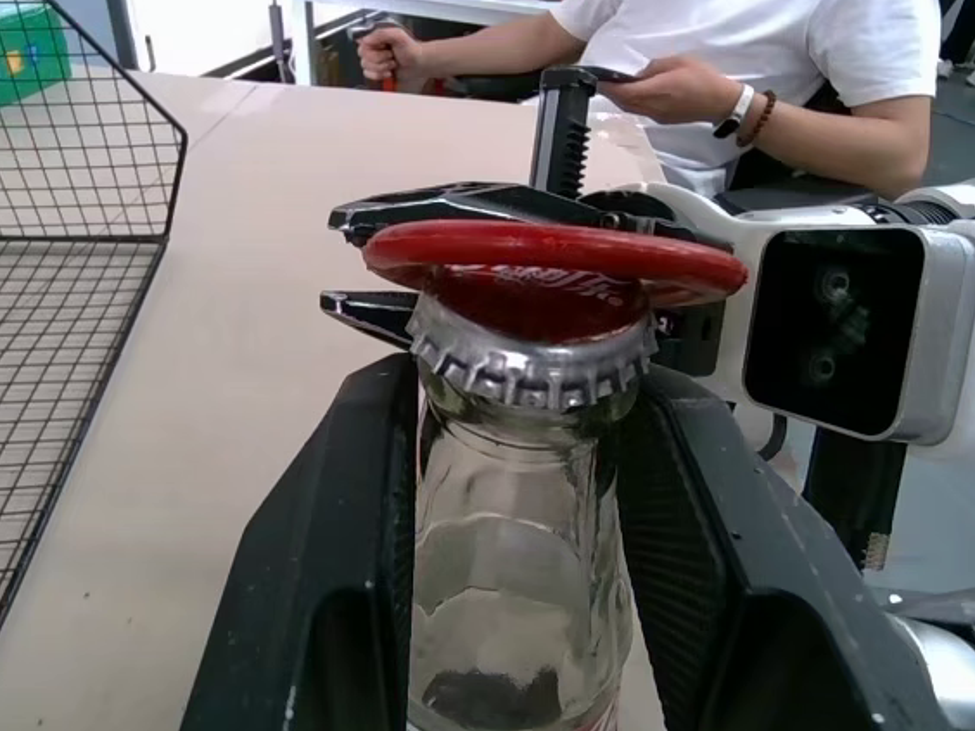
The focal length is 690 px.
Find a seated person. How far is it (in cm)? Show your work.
Location: (759, 33)
Opposite edges: (358, 55), (937, 55)
Span in the image = 937 − 358 = 579 px
True span ≈ 71.9 cm
Distance from the camera = focal length × true span ÷ span in the image = 690 × 71.9 ÷ 579 = 85.7 cm
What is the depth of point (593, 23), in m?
1.024
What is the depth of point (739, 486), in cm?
6.6
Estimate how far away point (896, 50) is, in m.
0.811
